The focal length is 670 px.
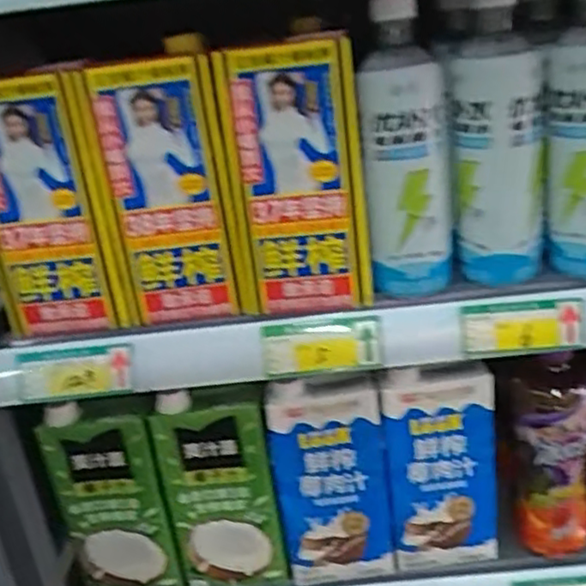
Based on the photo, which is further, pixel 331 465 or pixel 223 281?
pixel 331 465

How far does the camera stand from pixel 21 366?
52.8 centimetres

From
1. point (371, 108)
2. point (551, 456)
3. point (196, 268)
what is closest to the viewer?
point (371, 108)

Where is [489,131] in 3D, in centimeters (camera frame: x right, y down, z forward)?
(14.1, -11.6, 47.0)

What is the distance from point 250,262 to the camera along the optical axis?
20.27 inches

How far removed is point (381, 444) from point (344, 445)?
3.3 centimetres

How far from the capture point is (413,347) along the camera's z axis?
0.519 metres

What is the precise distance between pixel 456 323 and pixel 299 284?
126 mm

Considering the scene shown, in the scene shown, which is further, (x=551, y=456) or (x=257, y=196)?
(x=551, y=456)

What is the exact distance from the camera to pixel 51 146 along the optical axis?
0.477 metres

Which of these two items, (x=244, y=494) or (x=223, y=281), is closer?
(x=223, y=281)

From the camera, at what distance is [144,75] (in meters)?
0.454

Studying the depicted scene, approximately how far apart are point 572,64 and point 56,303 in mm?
417

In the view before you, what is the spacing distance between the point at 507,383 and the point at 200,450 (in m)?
0.284

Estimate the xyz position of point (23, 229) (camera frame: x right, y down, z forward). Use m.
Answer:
(-0.201, -0.048, 0.503)

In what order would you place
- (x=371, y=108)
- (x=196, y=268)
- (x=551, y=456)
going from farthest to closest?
1. (x=551, y=456)
2. (x=196, y=268)
3. (x=371, y=108)

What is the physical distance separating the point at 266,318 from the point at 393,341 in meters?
0.102

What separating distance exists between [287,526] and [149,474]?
13.7cm

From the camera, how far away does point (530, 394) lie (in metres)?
0.572

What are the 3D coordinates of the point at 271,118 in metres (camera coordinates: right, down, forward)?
(-0.015, -0.122, 0.465)

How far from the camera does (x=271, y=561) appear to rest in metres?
0.631

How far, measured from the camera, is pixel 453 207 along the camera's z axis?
516 millimetres

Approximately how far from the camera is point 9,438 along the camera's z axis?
0.556 m
